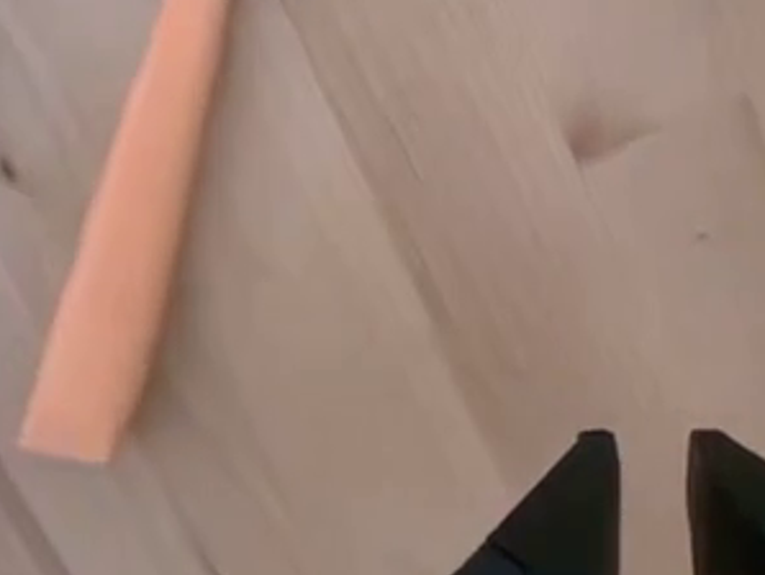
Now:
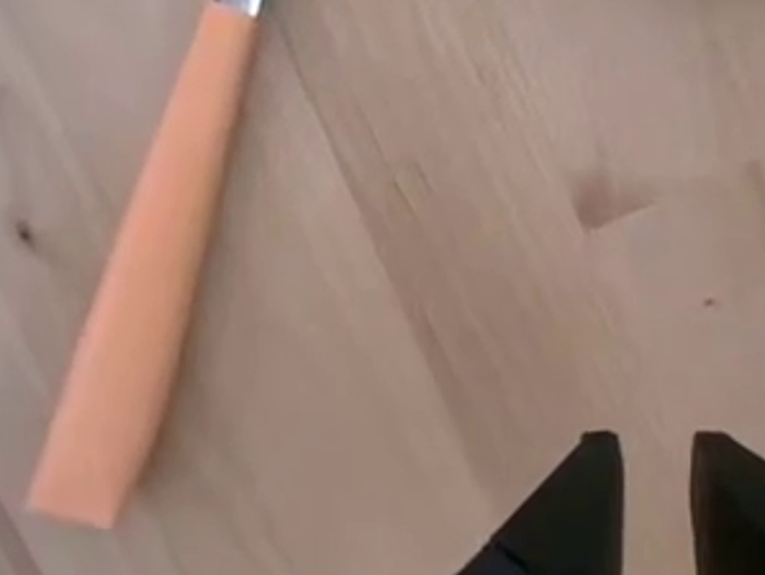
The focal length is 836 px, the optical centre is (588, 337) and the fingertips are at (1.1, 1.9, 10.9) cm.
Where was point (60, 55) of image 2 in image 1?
out of view
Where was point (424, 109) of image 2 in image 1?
[412, 40]
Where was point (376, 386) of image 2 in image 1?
[373, 331]
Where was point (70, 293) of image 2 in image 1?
[56, 231]
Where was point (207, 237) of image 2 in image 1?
[195, 172]
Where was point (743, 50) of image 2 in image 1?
out of view
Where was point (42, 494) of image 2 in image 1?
[33, 433]
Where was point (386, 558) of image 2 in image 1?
[388, 508]
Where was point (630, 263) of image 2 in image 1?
[624, 197]
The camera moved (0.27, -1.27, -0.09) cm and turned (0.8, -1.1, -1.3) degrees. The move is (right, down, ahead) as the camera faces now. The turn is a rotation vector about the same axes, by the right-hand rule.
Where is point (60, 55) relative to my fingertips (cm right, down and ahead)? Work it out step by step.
Same point in image 1: out of view, so can't triangulate
Depth by eye: about 16.8 cm
Right of the camera: about -10.8 cm
Down from the camera: about -5.7 cm
Offset = (right, down, depth) - fingertips = (-10.8, -5.7, 16.8) - (1.1, 1.9, 10.9) = (-11.9, -7.6, 5.9) cm
If I closed now, would that point be between the fingertips? no
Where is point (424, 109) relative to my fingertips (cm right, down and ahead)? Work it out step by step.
Same point in image 1: (412, 40)
Lens distortion: small
Without the rotation = (412, 40) rotated by (-0.8, 1.1, 1.3) degrees = (436, 50)
Shift in y = 50 - 109 = -59 px
Pixels from centre = 50 - 337 = -287 px
Depth = (focal length * move down - pixels from centre * move ahead) / shift = (836 * (-1.27) - (-287) * (-0.09)) / (-59) = (-1061.72 - 25.83) / (-59) = -1087.55 / (-59) = 18.4 cm
Right of the camera = (x - centre x) * depth / focal length = (424 - 588) * 18.4 / 836 = -3.6 cm
Down from the camera = (y - centre y) * depth / focal length = (109 - 337) * 18.4 / 836 = -5.0 cm
Offset = (right, down, depth) - fingertips = (-3.6, -5.0, 18.4) - (1.1, 1.9, 10.9) = (-4.7, -6.9, 7.5) cm
If I closed now, would that point be between the fingertips? no
